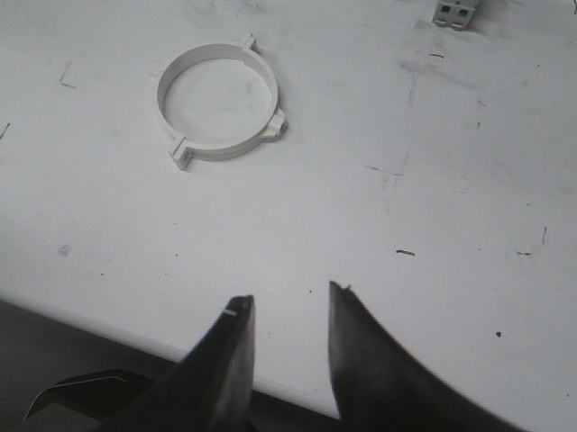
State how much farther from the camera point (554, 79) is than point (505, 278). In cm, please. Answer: About 7.5 centimetres.
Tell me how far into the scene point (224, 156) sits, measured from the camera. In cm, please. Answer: About 41.0 centimetres.
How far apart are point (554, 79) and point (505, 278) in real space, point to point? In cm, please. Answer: About 21.6 centimetres.
